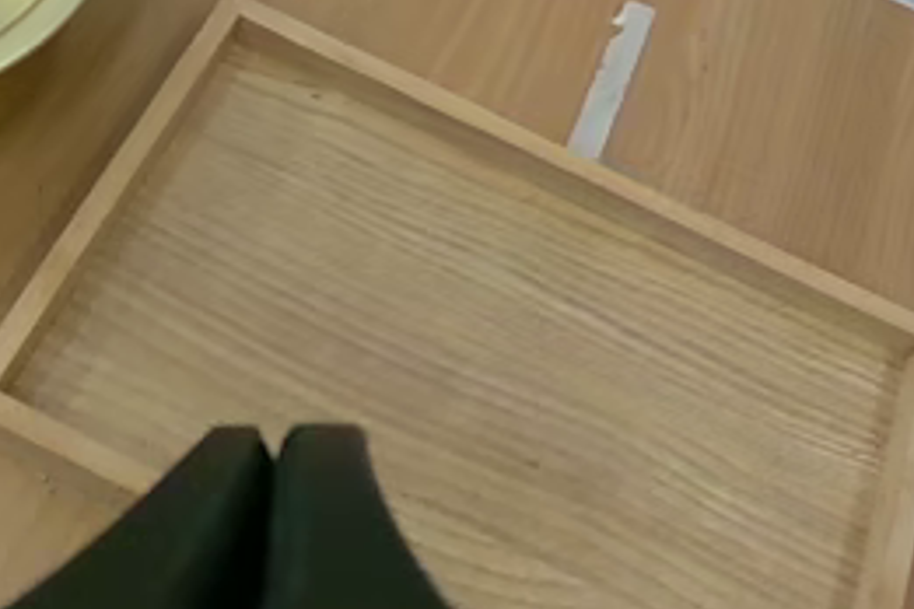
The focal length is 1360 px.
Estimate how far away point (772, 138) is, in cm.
48.8
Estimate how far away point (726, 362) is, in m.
0.427
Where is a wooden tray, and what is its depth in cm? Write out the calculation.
Position in the image: (649, 432)
Opposite edges: (91, 189), (902, 604)
Apparent span = sqrt((902 - 91)^2 + (604 - 189)^2) = 911 px
Real span ≈ 26.1 cm
Depth = focal length * real span / apparent span = 1360 * 26.1 / 911 = 39.0 cm
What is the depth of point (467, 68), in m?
0.477
